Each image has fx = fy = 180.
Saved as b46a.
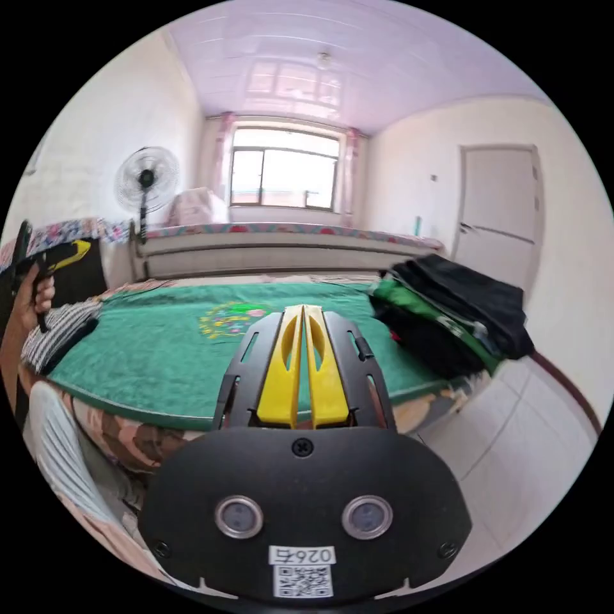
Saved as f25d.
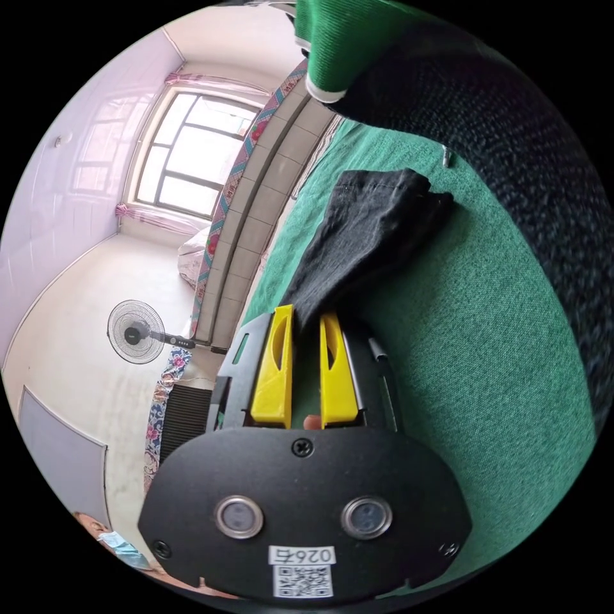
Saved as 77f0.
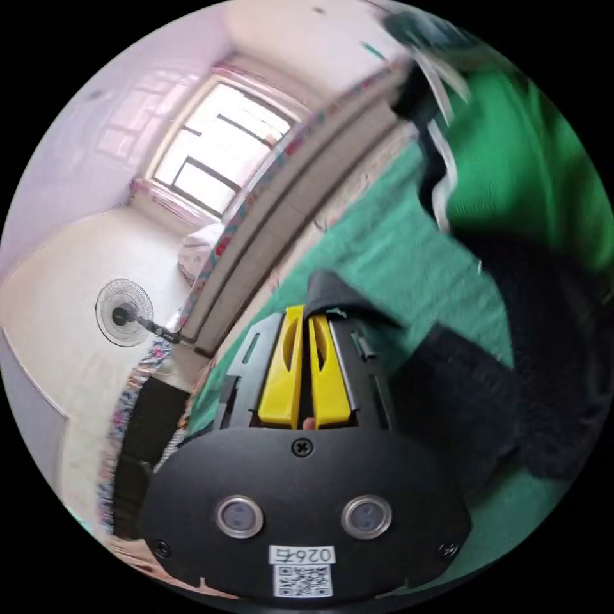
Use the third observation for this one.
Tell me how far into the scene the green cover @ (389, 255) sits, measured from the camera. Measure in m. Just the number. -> 0.37
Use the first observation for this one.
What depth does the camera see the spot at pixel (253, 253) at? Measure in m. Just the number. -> 2.05
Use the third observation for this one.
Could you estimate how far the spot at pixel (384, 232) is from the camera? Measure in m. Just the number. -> 0.42
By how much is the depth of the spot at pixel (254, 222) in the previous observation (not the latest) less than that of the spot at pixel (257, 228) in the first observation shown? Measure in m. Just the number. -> 0.46
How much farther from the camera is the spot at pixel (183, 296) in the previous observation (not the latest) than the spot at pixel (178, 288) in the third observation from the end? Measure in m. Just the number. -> 1.76
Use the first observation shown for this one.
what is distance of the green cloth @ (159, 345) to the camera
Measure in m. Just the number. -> 0.55
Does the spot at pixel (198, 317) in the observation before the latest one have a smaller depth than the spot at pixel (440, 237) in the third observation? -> no
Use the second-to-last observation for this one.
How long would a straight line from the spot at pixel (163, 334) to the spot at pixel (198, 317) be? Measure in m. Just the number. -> 0.52
